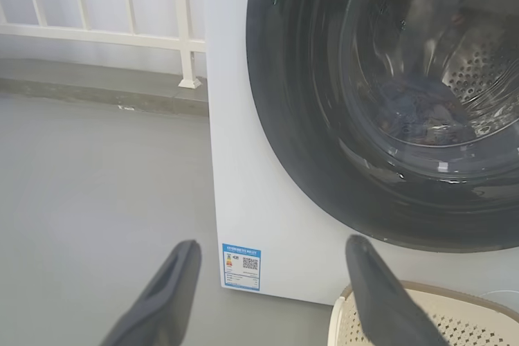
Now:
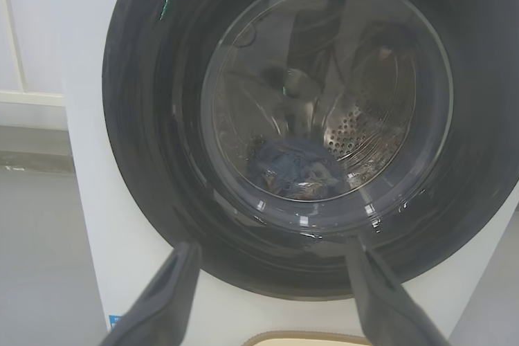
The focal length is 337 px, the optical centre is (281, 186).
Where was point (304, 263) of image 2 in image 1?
[423, 214]
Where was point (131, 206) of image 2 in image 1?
[253, 142]
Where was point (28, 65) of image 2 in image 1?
[137, 7]
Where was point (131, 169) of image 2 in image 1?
[261, 103]
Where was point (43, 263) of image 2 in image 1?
[155, 194]
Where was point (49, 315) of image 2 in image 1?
[162, 239]
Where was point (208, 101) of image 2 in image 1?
[342, 32]
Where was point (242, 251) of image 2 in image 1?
[359, 195]
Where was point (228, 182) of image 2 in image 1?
[350, 123]
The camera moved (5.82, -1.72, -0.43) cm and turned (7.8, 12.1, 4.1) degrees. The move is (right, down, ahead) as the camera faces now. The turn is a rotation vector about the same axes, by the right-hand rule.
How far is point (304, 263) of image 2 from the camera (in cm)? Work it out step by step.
Match in image 1: (423, 214)
Lens distortion: small
Without the rotation = (423, 214) rotated by (-7.8, -12.1, -4.1) degrees = (350, 250)
Disparity in x = 350 - 304 = 46 px
Pixels from centre = 350 - 281 = 69 px
Depth = (focal length · move right - pixels from centre · move ahead) / disparity = (337 · 5.82 - 69 · (-0.43)) / 46 = (1961.34 - (-29.67)) / 46 = 1991.01 / 46 = 43.3 cm
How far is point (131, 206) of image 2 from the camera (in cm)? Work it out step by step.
Match in image 1: (253, 142)
Lens distortion: small
Without the rotation = (253, 142) rotated by (-7.8, -12.1, -4.1) degrees = (178, 192)
Disparity in x = 178 - 131 = 47 px
Pixels from centre = 178 - 281 = -103 px
Depth = (focal length · move right - pixels from centre · move ahead) / disparity = (337 · 5.82 - (-103) · (-0.43)) / 47 = (1961.34 - 44.29) / 47 = 1917.05 / 47 = 40.8 cm
